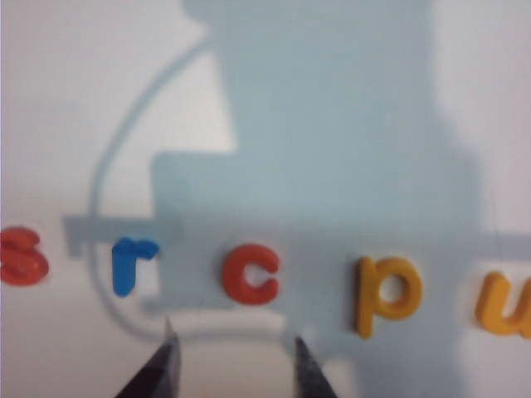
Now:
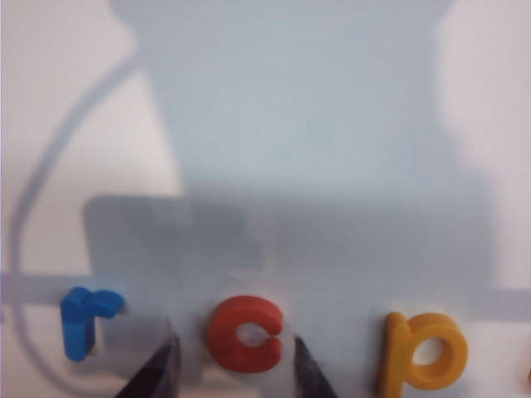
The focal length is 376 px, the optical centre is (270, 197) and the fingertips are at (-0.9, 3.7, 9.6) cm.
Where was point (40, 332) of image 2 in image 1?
[104, 268]
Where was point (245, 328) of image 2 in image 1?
[251, 270]
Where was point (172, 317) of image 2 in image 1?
[198, 260]
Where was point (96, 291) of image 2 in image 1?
[138, 241]
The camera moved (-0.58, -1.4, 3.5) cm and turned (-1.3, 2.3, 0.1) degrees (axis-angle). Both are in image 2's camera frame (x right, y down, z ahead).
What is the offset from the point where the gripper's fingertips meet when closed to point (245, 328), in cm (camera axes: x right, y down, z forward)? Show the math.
Match in image 1: (251, 270)
Lens distortion: small
With the camera's turn undone = (251, 270) rotated by (1.3, -2.3, -0.1) degrees = (236, 261)
Disparity in y = 261 − 328 = -67 px
Pixels from centre = 261 − 197 = 64 px
Depth = (focal length × move down − pixels from centre × move ahead) / disparity = (376 × (-1.4) − 64 × 3.5) / (-67) = (-526.4 − 224) / (-67) = -750.4 / (-67) = 11.2 cm
Right of the camera = (x − centre x) × depth / focal length = (245 − 270) × 11.2 / 376 = -0.7 cm
Down from the camera = (y − centre y) × depth / focal length = (328 − 197) × 11.2 / 376 = 3.9 cm
From the fingertips = (right, down, depth) − fingertips = (-0.7, 3.9, 11.2) − (-0.9, 3.7, 9.6) = (0.2, 0.2, 1.6) cm
Between the fingers? maybe
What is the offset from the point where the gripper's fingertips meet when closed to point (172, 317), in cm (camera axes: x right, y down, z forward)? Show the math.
Match in image 1: (198, 260)
Lens distortion: small
With the camera's turn undone = (198, 260) rotated by (1.3, -2.3, -0.1) degrees = (183, 252)
Disparity in y = 252 − 317 = -65 px
Pixels from centre = 252 − 197 = 55 px
Depth = (focal length × move down − pixels from centre × move ahead) / disparity = (376 × (-1.4) − 55 × 3.5) / (-65) = (-526.4 − 192.5) / (-65) = -718.9 / (-65) = 11.1 cm
Right of the camera = (x − centre x) × depth / focal length = (172 − 270) × 11.1 / 376 = -2.9 cm
Down from the camera = (y − centre y) × depth / focal length = (317 − 197) × 11.1 / 376 = 3.5 cm
From the fingertips = (right, down, depth) − fingertips = (-2.9, 3.5, 11.1) − (-0.9, 3.7, 9.6) = (-2.0, -0.2, 1.5) cm
Between the fingers? maybe
